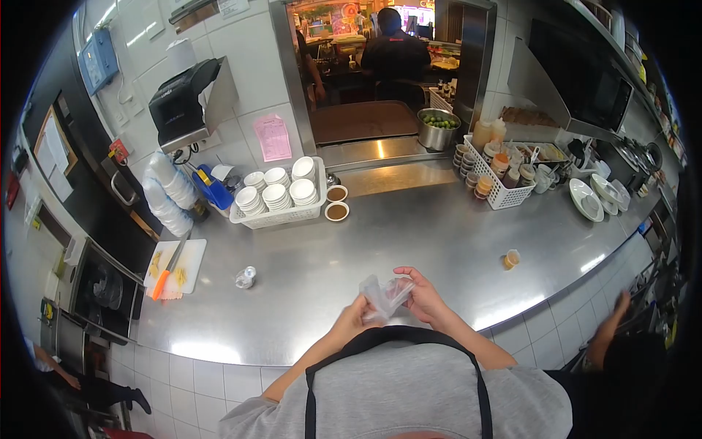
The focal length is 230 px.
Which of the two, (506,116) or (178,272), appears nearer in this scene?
(178,272)

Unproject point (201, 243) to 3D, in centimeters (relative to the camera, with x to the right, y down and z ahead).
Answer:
(-53.3, 7.4, 67.4)

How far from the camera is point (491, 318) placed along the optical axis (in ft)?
1.484

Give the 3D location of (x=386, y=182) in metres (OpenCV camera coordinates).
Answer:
(0.129, -0.145, 0.800)

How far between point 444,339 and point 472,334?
5.4 cm

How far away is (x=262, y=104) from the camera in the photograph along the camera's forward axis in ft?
1.853

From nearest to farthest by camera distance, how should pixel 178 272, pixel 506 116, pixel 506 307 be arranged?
pixel 506 307 < pixel 178 272 < pixel 506 116

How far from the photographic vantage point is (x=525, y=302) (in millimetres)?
455

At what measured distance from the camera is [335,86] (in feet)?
6.026

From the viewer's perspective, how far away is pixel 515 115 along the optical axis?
2.119 ft

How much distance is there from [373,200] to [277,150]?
1.172ft

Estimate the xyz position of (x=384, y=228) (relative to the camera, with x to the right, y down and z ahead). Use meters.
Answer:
(0.097, 0.015, 0.645)

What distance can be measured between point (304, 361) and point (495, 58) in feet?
3.245

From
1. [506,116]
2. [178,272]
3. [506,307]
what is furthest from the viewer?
[506,116]

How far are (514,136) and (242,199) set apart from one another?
1.175 metres

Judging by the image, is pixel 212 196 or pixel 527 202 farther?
pixel 527 202

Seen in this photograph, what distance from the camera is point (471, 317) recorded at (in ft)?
1.576

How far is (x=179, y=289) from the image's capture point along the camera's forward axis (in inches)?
22.22

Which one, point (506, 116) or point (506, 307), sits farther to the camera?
point (506, 116)

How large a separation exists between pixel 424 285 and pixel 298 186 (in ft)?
1.456

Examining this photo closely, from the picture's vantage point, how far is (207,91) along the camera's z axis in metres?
0.351

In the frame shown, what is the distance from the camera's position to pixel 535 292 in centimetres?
46.3

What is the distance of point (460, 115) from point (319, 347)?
35.80 inches
